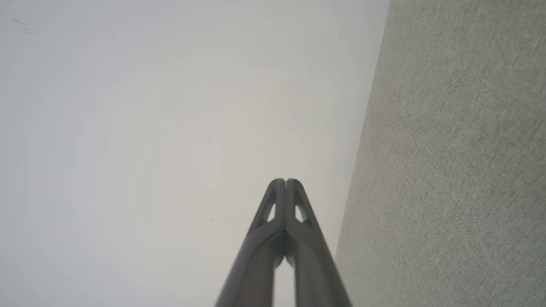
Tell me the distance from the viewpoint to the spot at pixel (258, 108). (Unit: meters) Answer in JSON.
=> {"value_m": 0.566}
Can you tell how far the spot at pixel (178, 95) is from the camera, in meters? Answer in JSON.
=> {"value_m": 0.550}
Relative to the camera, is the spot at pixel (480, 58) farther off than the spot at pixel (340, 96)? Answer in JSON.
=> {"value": false}
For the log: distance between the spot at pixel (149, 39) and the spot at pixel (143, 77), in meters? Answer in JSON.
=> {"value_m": 0.076}
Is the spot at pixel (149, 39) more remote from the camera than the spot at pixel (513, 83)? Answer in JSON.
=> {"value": true}
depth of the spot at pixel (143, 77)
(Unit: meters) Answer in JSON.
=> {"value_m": 0.532}
